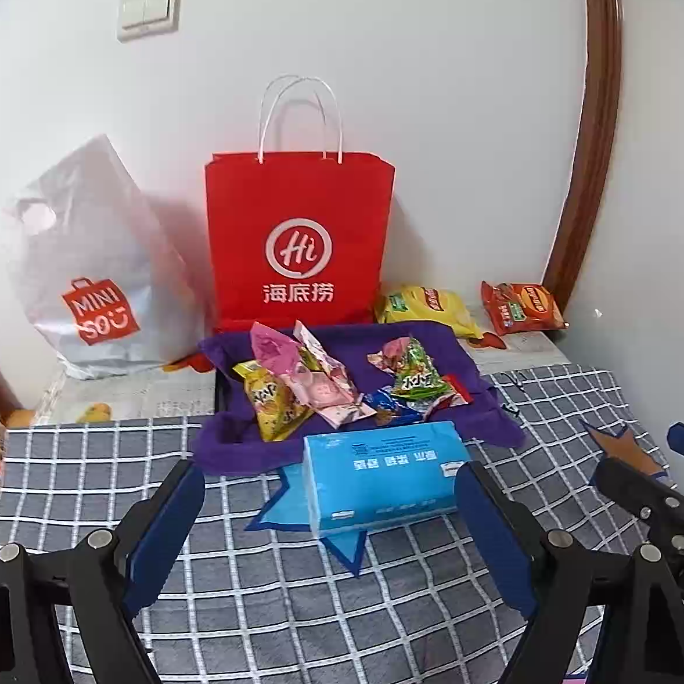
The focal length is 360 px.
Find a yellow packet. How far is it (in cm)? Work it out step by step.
Pixel: (279, 411)
Edge pixels: (243, 380), (293, 430)
Size in the image = √((293 − 243)² + (430 − 380)²) = 71 px
Real size ≈ 7.9 cm
Distance from the camera = focal length × real size ÷ size in the image = 360 × 7.9 ÷ 71 = 40.1 cm
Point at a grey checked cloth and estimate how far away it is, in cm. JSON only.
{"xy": [256, 626], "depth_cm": 23.1}
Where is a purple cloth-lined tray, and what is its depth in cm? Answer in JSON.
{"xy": [230, 446], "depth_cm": 33.5}
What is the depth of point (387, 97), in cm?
41.1
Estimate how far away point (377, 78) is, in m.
0.388
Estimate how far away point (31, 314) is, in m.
0.363
